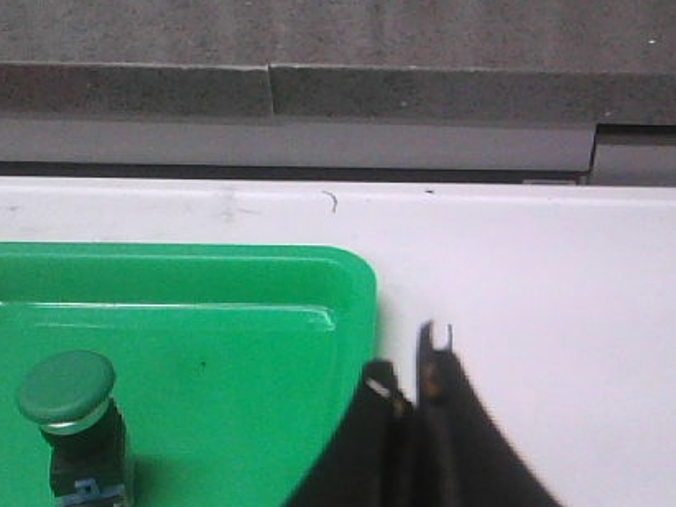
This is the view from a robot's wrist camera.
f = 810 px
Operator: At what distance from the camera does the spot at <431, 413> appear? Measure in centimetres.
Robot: 9.5 cm
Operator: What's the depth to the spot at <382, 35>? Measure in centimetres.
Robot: 56.9 cm
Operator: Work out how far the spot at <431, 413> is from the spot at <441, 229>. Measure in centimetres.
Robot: 45.2 cm
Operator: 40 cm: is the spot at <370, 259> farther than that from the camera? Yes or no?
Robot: Yes
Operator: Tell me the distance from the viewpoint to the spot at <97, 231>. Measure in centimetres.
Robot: 55.9 cm
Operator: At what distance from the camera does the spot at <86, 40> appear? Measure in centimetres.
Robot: 57.7 cm
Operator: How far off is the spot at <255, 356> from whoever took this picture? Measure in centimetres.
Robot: 45.8 cm
